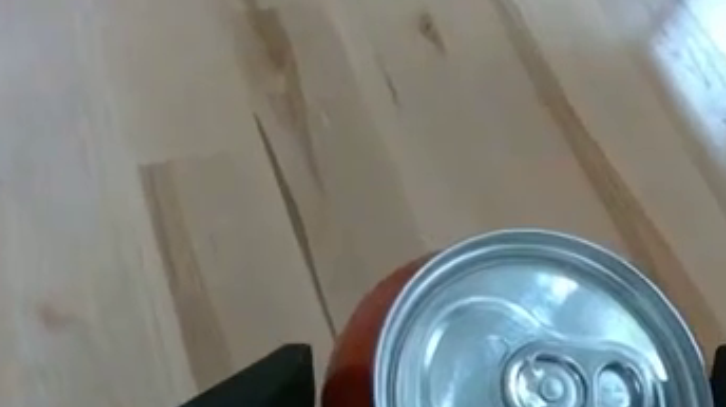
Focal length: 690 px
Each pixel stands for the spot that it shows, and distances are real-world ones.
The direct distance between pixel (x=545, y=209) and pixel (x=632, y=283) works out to 15.8 centimeters.
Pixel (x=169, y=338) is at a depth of 21.9 centimeters.
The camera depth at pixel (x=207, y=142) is 25.8 centimeters.
